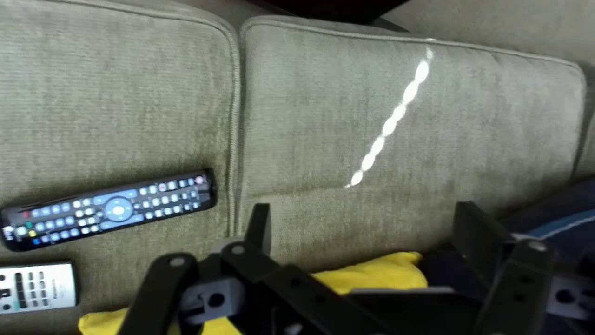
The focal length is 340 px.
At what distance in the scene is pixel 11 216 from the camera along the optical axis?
1.100 feet

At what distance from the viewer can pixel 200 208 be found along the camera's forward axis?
1.277 ft

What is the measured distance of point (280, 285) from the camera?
0.090 meters

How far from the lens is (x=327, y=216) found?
455 mm

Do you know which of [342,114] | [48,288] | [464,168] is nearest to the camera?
[48,288]

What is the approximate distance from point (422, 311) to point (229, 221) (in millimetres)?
360

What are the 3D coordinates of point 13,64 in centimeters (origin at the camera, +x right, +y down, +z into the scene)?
(-27.0, -9.9, 32.2)

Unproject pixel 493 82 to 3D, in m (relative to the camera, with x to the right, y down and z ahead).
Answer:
(0.286, -0.130, 0.503)

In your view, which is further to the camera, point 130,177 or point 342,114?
point 342,114

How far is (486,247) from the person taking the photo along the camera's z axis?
131 millimetres

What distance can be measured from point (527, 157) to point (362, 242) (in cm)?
30.4

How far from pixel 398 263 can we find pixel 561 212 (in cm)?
25.2

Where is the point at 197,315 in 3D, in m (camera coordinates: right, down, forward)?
(-0.034, 0.048, 0.113)

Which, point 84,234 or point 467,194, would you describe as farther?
point 467,194

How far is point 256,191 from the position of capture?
428 millimetres

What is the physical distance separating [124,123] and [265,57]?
17.4 centimetres

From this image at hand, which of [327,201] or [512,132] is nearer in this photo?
[327,201]

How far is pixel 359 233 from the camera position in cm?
47.5

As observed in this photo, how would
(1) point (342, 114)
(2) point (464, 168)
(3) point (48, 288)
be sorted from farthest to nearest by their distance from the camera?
1. (2) point (464, 168)
2. (1) point (342, 114)
3. (3) point (48, 288)

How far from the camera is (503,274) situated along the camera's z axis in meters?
0.094

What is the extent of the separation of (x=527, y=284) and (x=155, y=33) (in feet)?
1.264

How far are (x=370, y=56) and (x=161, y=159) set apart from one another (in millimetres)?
291

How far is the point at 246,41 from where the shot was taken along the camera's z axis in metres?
0.404
